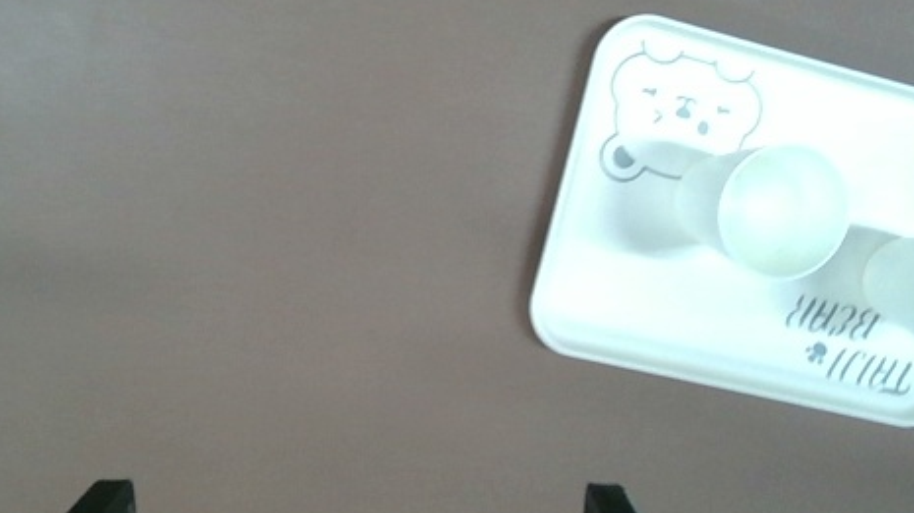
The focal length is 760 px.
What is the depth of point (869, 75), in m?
0.490
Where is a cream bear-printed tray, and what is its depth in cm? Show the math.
Position in the image: (629, 295)
Edge pixels: (737, 390), (823, 63)
Size in pixels = √((823 − 737)² + (390 − 63)²) = 338 px
Actual size ≈ 22.4 cm
Depth = focal length × actual size / size in pixels = 760 × 22.4 / 338 = 50.4 cm
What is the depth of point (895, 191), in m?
0.510
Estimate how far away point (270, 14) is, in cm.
46.6
